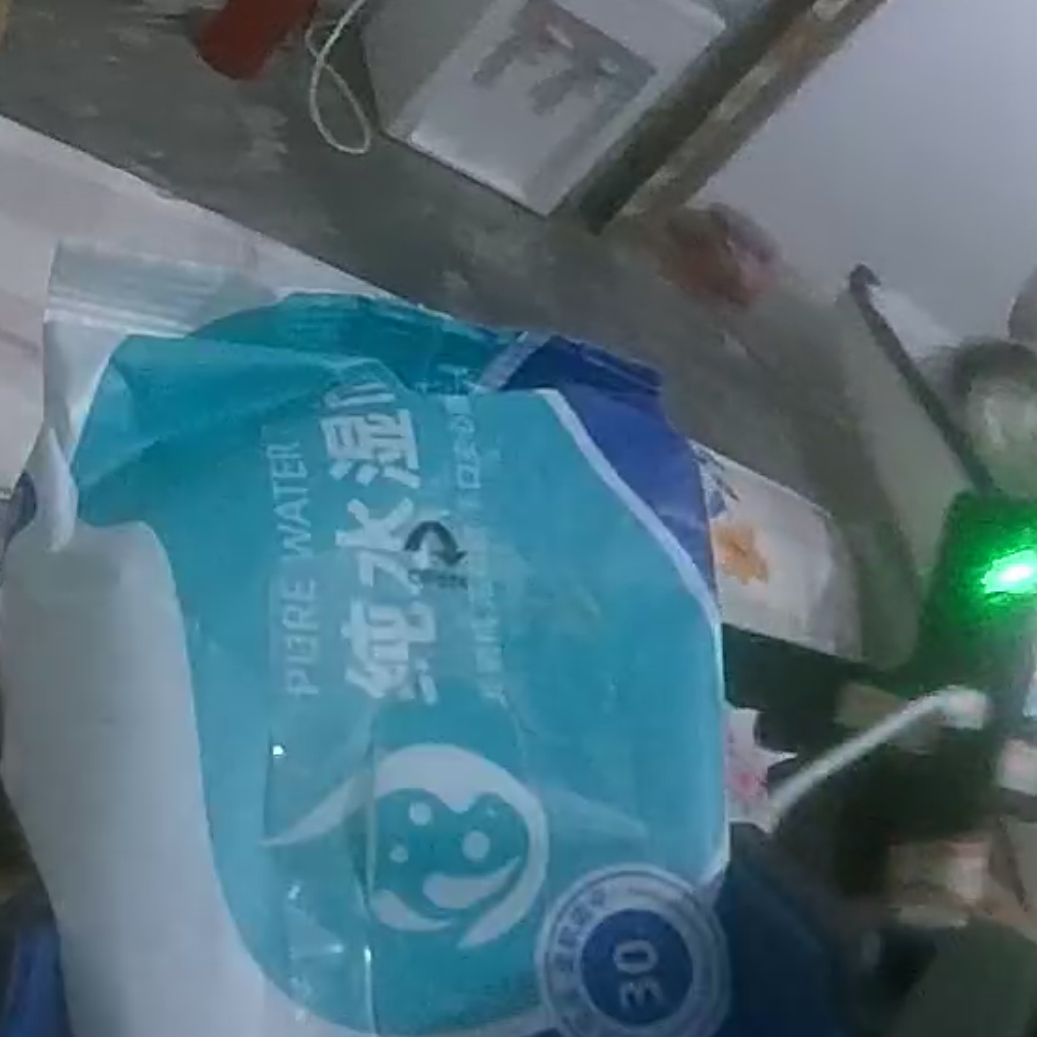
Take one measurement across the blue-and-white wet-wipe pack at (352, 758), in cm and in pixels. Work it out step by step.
True size: about 6.4 cm
Edges: (15, 808), (721, 704)
Size in pixels = sqrt((721 - 15)^2 + (808 - 704)^2) = 714 px
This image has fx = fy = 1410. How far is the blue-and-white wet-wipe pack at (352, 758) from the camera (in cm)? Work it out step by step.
Distance from the camera = focal length * true size / size in pixels = 1410 * 6.4 / 714 = 12.6 cm
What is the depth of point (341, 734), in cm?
11.9
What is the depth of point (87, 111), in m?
1.304
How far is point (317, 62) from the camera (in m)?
1.624
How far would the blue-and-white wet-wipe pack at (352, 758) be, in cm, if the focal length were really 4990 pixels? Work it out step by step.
Distance from the camera = focal length * true size / size in pixels = 4990 * 6.4 / 714 = 44.7 cm
